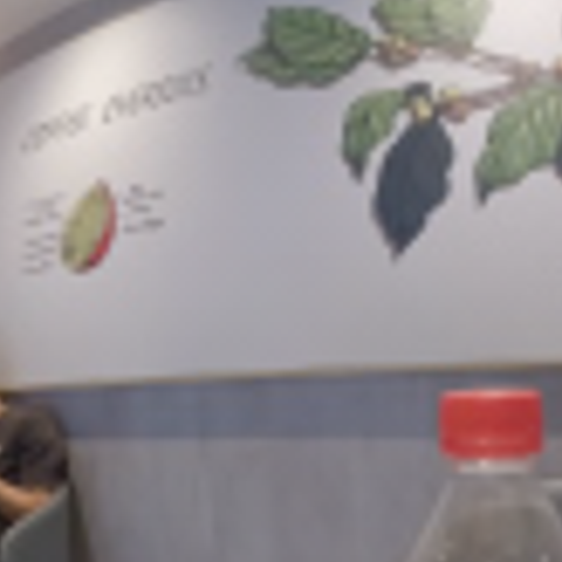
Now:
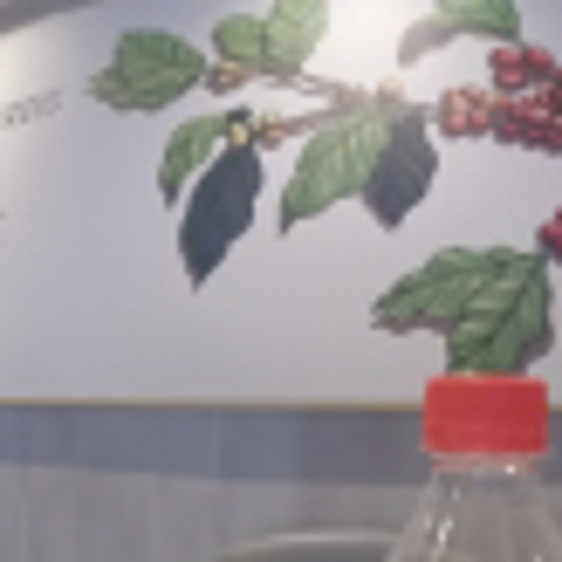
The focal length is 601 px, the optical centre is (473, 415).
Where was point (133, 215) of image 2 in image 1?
[316, 189]
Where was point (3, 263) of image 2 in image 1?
[166, 242]
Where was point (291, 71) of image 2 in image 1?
[464, 48]
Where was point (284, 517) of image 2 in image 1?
hidden
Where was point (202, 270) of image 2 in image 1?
[401, 241]
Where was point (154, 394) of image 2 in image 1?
[359, 360]
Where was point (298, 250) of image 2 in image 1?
[496, 219]
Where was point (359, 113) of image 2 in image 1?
[541, 88]
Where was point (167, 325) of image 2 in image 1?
[370, 294]
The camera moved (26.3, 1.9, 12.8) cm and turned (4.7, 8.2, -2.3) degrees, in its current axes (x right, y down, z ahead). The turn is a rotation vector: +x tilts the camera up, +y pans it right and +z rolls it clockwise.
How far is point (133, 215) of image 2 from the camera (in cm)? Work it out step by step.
In image 1: (316, 189)
Lens distortion: too large to triangulate
Depth ≈ 121.6 cm
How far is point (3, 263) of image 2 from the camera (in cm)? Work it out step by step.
In image 1: (166, 242)
Lens distortion: too large to triangulate
Depth ≈ 118.6 cm
